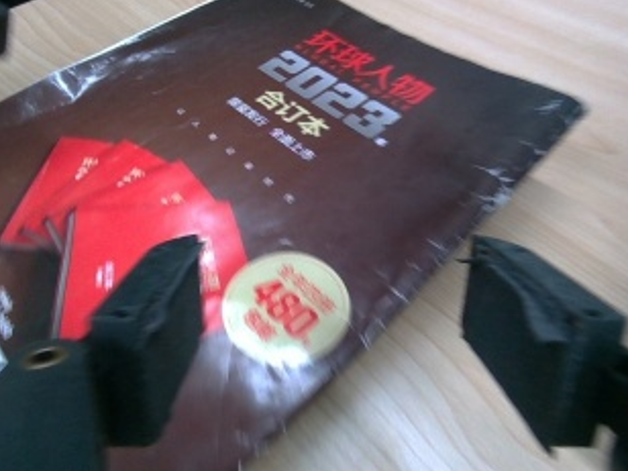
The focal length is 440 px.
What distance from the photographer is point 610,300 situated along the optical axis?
19.9 cm

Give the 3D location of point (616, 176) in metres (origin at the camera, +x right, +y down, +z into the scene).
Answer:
(0.162, -0.032, 0.243)

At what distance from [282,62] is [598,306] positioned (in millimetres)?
202

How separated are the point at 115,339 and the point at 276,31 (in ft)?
0.750

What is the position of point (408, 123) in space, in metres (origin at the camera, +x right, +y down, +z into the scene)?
(0.043, -0.051, 0.203)

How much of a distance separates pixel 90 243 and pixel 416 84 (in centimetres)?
16.6

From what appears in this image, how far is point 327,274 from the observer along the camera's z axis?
0.158m

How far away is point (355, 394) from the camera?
0.174 m

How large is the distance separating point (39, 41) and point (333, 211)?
29.0cm

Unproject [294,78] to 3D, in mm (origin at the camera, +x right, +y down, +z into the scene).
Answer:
(-10, -80, 225)

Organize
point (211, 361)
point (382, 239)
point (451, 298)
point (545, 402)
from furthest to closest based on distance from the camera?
point (451, 298), point (382, 239), point (211, 361), point (545, 402)

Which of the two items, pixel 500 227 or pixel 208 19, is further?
pixel 208 19

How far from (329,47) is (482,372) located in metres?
0.178

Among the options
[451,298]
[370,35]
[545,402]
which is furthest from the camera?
[370,35]

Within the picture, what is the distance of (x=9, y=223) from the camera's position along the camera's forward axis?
178mm

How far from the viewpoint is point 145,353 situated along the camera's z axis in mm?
65

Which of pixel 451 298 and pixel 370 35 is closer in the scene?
pixel 451 298

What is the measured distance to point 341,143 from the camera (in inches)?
7.76

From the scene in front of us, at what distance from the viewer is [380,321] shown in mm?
150

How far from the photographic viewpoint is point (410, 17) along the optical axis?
33.5 cm

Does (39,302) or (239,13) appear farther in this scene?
(239,13)

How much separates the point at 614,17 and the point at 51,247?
401 millimetres

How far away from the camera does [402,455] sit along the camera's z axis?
162mm
